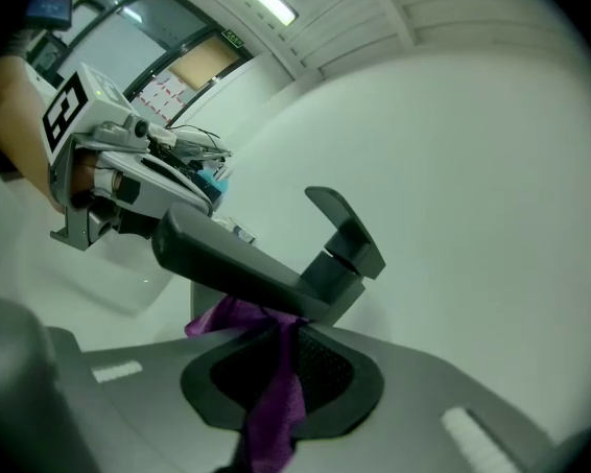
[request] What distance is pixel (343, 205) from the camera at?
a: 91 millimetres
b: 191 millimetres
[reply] a
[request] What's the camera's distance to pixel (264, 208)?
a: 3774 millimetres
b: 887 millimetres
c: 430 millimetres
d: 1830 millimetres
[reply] c
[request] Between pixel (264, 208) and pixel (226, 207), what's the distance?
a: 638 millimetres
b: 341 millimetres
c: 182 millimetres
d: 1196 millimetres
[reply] b
